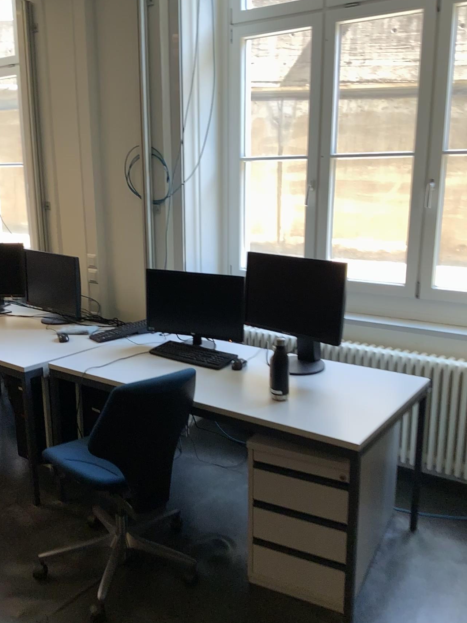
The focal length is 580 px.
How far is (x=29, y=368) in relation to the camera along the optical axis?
9.28 feet

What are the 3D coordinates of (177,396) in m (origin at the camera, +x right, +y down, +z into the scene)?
(-0.21, 0.31, 2.16)

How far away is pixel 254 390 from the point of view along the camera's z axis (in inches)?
95.1

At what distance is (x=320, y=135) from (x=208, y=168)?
2.49ft

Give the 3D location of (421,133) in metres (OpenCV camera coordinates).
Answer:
(0.98, -0.92, 3.03)

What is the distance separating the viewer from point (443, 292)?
3.14m

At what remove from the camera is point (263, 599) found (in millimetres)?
2268

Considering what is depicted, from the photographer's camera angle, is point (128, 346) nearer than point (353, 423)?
No

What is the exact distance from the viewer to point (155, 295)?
10.2 feet

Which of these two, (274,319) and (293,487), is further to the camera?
(274,319)

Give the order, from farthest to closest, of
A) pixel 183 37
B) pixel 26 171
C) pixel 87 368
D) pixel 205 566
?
pixel 26 171 → pixel 183 37 → pixel 87 368 → pixel 205 566

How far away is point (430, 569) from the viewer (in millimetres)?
2449

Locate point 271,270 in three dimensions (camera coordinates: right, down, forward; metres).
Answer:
(0.17, -0.19, 2.71)

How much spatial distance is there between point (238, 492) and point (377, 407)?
3.41ft

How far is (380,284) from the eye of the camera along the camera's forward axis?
3.33 meters

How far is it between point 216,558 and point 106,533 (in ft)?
1.57

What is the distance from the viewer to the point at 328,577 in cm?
220

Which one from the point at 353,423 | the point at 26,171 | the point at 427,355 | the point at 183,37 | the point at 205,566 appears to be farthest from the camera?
the point at 26,171

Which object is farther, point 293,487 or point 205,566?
point 205,566

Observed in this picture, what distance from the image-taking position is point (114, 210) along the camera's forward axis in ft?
12.0

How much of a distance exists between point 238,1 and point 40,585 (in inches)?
128

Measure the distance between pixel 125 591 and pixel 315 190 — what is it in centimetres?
232

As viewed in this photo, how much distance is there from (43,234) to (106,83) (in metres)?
1.13
